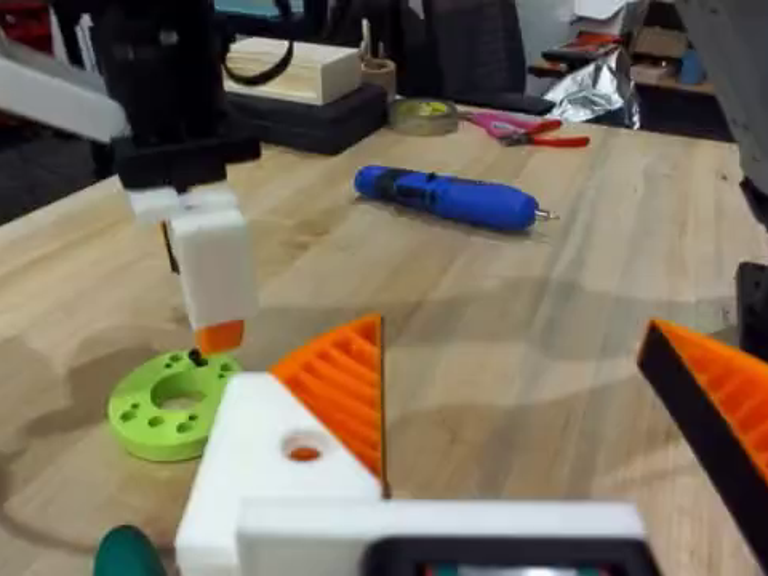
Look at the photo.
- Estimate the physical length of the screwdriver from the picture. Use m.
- 0.220 m
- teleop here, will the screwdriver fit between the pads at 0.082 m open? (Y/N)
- Y
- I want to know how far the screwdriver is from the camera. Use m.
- 0.588 m
